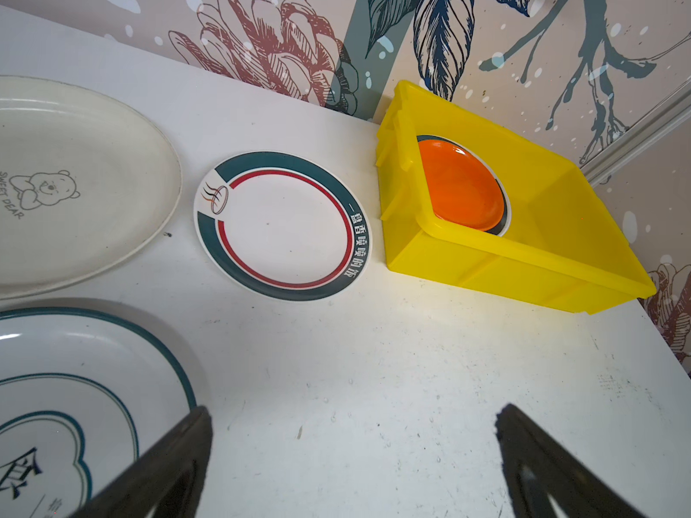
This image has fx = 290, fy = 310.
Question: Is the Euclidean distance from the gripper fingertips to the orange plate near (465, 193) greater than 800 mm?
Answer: No.

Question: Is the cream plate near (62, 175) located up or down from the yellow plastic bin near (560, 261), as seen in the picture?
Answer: Up.

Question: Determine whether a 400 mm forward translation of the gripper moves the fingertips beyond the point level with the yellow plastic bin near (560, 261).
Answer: Yes.

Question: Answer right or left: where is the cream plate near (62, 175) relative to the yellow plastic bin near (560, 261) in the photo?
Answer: Left.

